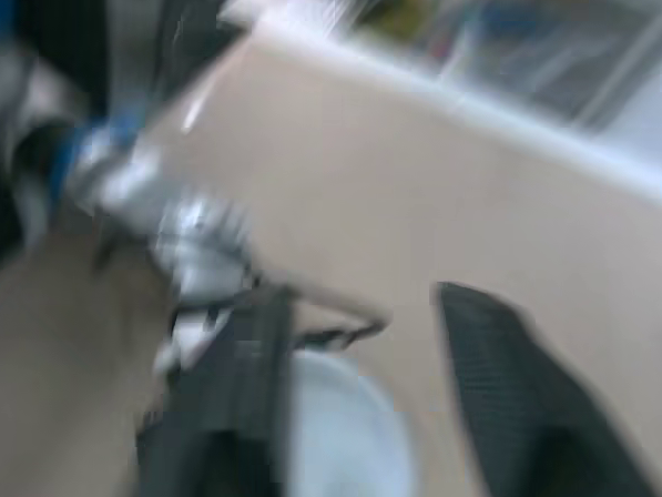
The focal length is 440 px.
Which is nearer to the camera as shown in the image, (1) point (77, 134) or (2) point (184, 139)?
(1) point (77, 134)

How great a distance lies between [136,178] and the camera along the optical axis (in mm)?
281

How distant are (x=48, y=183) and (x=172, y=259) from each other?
0.12 meters

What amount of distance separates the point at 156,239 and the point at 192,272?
0.03 meters

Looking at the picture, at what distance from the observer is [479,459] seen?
0.07m

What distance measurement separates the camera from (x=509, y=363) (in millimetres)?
68

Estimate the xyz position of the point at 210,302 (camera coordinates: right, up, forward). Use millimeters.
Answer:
(-71, -32, 255)

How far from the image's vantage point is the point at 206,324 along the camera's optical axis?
0.24 meters

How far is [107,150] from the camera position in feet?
0.93

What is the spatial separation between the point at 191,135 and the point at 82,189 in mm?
180

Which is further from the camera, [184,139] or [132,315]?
[184,139]

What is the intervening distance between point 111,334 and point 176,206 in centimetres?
9.3

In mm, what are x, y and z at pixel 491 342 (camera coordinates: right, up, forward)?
(26, -15, 72)

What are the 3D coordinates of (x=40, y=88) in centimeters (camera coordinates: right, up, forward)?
(-19.9, 11.0, 29.4)

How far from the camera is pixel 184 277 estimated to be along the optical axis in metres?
0.26

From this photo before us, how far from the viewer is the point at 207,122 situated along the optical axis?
464 millimetres

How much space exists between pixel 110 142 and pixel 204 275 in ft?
0.38

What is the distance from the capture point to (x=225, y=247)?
0.27m

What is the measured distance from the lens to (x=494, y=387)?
0.07 m

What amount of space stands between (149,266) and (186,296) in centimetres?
8.0
